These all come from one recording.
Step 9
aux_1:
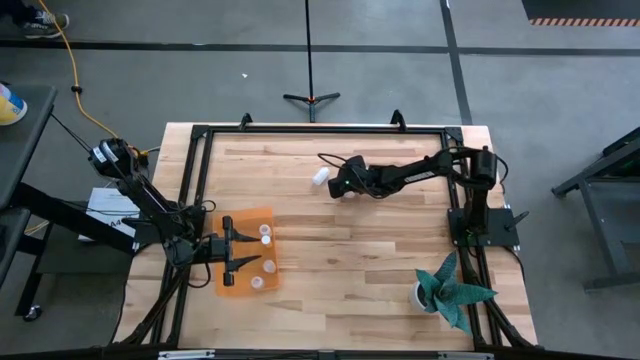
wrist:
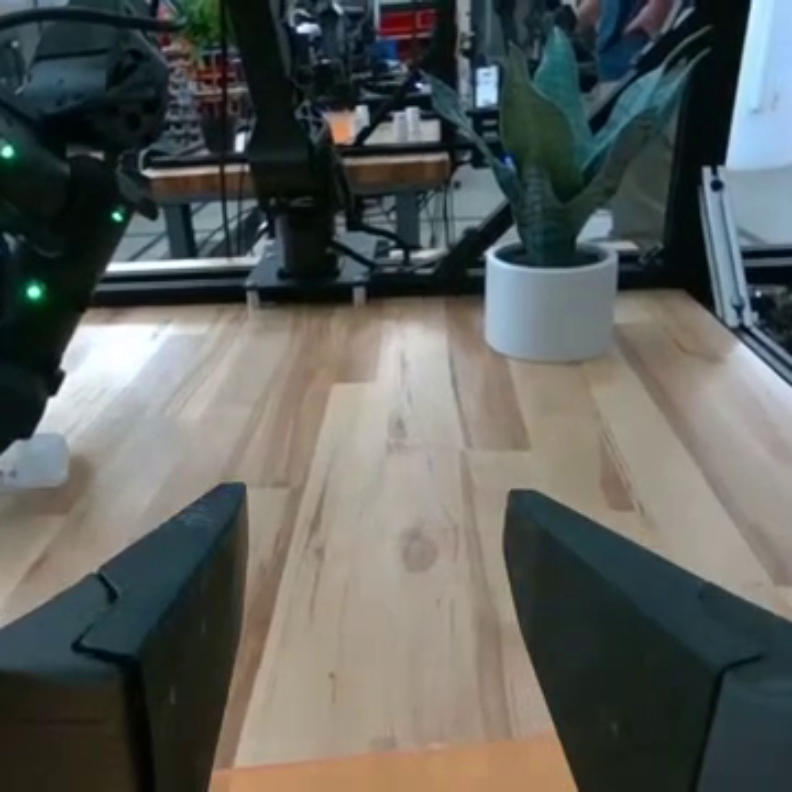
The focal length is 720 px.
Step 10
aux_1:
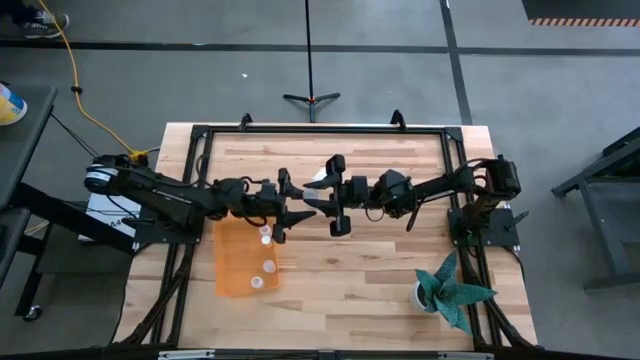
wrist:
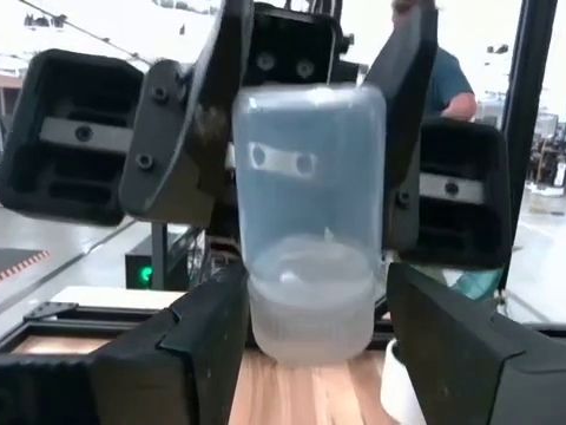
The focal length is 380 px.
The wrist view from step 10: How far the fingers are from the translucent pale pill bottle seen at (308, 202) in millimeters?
~30 mm
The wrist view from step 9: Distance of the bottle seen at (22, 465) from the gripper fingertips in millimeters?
~376 mm
